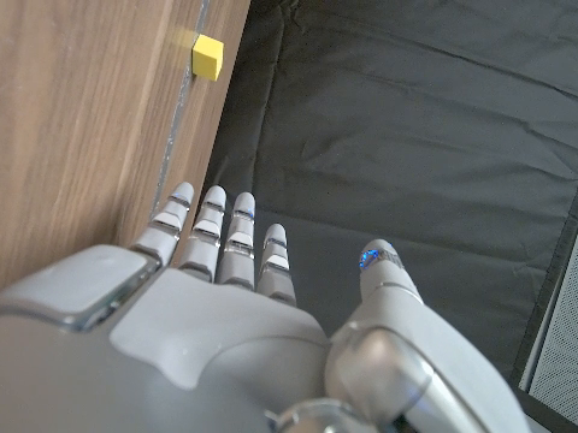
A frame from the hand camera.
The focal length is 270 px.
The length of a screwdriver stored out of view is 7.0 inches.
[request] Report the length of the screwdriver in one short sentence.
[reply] The screwdriver is 7.0 inches long.
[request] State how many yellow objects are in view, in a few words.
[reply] One yellow object.
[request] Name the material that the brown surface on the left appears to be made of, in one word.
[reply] Wood
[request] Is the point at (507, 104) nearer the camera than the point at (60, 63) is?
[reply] No.
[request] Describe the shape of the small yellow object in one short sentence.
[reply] The yellow object is shaped like a cube-like block.
